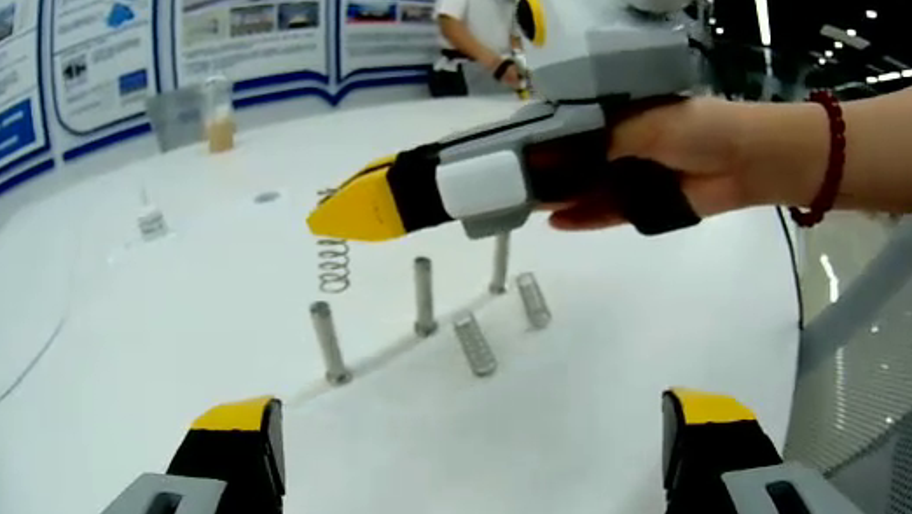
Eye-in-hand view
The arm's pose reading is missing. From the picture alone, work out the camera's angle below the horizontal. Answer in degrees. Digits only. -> 32
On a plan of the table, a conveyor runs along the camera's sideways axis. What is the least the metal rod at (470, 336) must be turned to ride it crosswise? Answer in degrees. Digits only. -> 18
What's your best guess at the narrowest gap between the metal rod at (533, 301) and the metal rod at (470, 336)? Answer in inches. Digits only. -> 1.6
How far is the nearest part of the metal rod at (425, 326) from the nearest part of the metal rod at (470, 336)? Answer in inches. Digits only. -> 0.5
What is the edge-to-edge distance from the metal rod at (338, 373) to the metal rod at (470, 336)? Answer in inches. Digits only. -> 3.0
